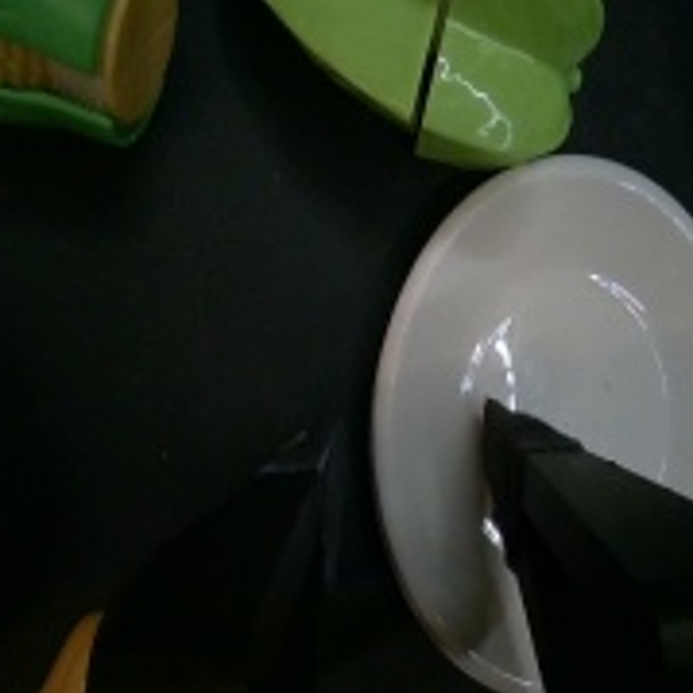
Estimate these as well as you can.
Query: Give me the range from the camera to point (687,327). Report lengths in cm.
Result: 14.9
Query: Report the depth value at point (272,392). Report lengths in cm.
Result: 14.7
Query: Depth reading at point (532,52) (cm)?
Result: 12.1
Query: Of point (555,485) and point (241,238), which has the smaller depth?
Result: point (555,485)
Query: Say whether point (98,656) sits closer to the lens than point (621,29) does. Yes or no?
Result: Yes
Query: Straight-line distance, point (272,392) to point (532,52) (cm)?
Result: 8.1
